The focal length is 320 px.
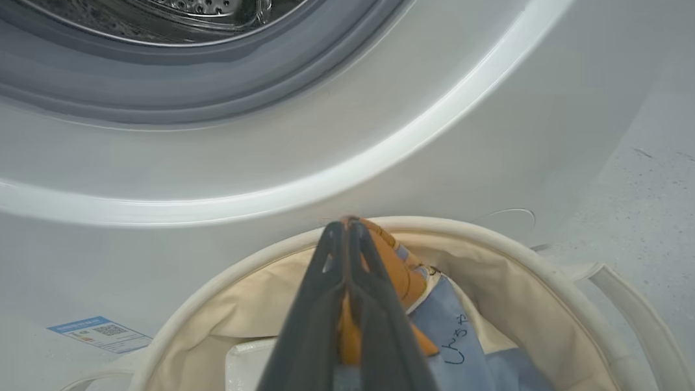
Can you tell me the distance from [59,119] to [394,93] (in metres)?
0.209

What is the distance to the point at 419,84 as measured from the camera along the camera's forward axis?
21.5cm

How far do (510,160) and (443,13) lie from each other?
0.137 meters

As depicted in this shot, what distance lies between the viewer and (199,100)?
0.677 feet

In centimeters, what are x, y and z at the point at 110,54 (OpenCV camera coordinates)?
(-15.6, -9.3, 20.8)

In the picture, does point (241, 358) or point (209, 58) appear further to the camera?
point (241, 358)

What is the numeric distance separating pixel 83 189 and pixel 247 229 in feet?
0.393

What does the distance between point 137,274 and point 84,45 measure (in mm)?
198

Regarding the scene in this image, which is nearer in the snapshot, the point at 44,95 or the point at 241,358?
the point at 44,95

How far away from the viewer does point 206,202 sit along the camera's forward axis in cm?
26.2

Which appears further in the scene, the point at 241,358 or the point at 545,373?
the point at 241,358

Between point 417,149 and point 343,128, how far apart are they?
0.184 ft

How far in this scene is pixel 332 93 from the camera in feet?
0.695

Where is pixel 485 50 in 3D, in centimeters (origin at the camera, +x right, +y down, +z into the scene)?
(8.9, -9.3, 20.0)

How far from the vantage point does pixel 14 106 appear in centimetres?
17.7

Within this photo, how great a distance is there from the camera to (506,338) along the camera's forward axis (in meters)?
0.249

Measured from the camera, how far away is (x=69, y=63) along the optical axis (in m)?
0.192

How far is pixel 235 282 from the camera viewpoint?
0.918ft

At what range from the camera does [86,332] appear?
0.380 meters

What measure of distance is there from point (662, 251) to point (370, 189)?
1.508ft

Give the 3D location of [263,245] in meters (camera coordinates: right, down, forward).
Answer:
(-0.077, 0.047, 0.294)
